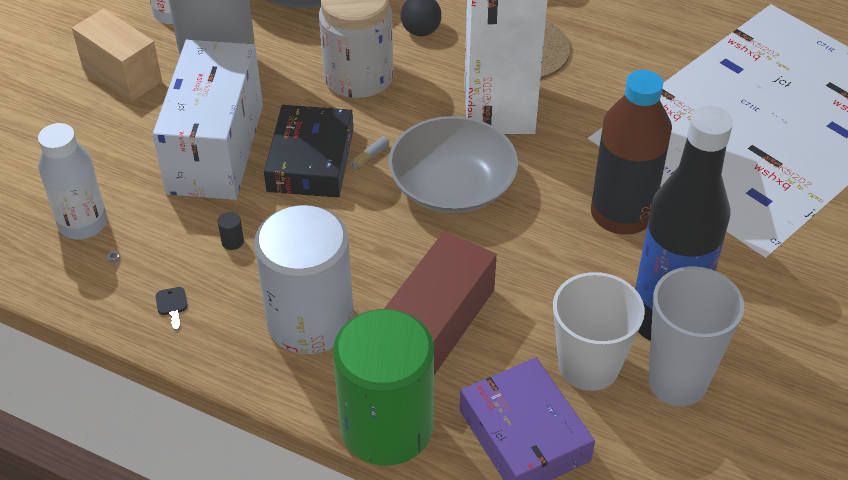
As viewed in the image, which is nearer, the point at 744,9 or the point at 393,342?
the point at 393,342

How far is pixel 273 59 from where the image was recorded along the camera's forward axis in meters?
1.30

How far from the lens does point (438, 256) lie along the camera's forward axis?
1061mm

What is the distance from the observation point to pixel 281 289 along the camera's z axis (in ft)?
3.25

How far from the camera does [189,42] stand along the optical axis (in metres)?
1.20

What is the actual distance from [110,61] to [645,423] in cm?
62.2

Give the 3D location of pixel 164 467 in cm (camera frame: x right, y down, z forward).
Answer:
(-41.2, 36.1, 200.8)

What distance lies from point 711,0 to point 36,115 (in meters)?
0.71

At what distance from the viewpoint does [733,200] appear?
1169 mm

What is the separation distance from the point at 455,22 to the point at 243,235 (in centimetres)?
35.8

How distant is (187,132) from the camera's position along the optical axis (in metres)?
1.12

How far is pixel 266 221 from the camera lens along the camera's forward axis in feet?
3.30

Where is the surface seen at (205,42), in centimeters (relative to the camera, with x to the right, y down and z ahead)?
(-20.7, -18.7, 119.7)

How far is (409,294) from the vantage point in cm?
103.5

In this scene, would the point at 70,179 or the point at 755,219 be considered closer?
the point at 70,179

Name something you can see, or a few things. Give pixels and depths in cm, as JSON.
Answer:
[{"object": "cap", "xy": [230, 230], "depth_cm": 111.0}]

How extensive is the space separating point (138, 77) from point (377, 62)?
9.35 inches

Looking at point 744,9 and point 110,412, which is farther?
point 110,412
